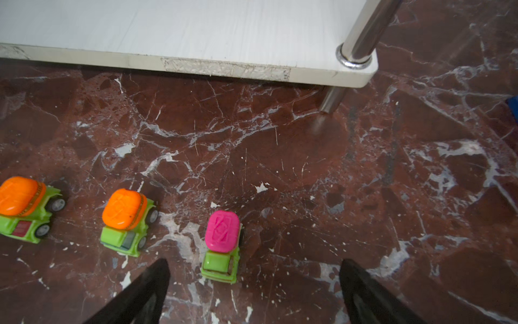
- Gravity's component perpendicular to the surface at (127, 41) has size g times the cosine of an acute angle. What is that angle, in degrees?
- 2°
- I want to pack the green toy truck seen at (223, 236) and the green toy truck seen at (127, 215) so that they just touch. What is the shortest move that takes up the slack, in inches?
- 2.2 in
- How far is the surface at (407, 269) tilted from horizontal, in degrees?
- 0°
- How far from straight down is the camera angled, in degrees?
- 22°
